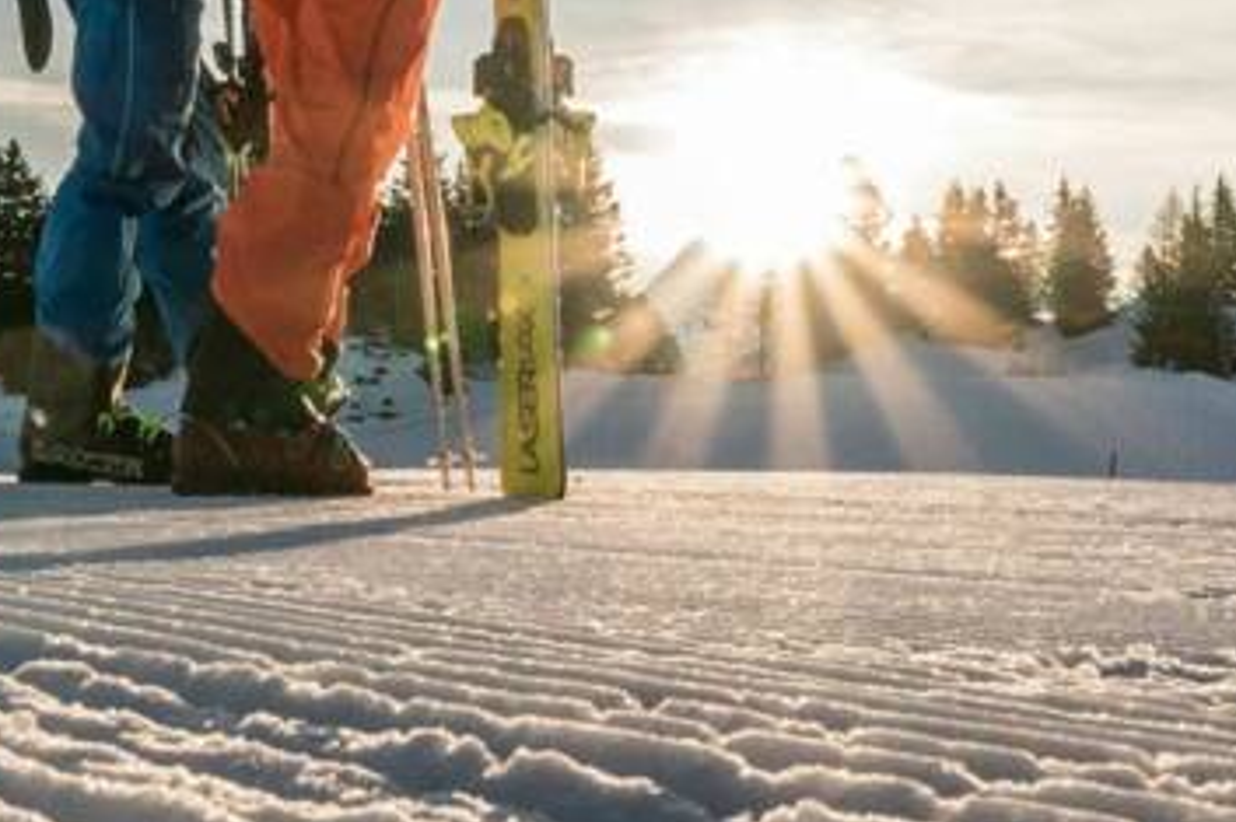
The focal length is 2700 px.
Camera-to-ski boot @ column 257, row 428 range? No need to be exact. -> It's 370 centimeters away.
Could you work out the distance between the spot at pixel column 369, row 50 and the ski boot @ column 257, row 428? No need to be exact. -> The distance is about 55 centimeters.
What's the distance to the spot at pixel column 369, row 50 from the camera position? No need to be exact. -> I'd say 355 centimeters.
